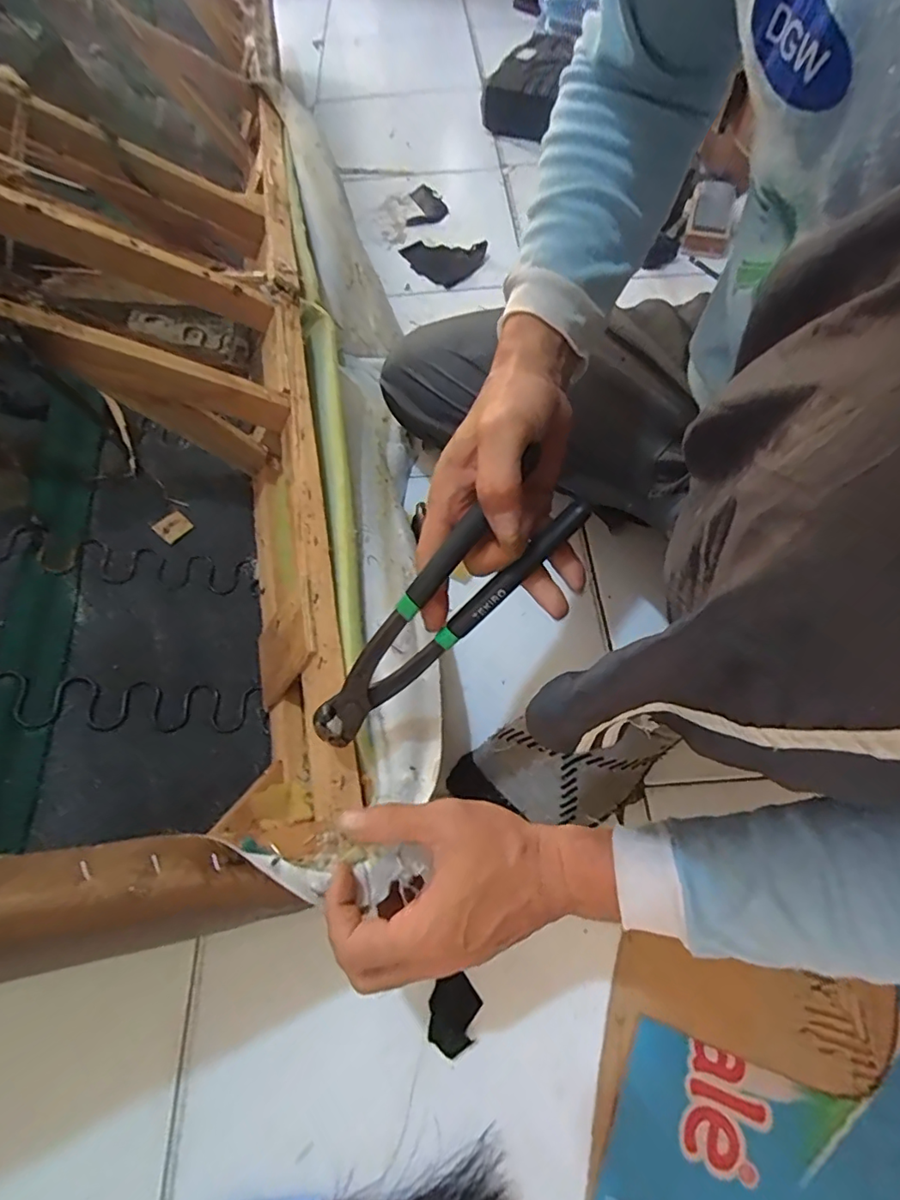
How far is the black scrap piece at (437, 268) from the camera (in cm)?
91.7
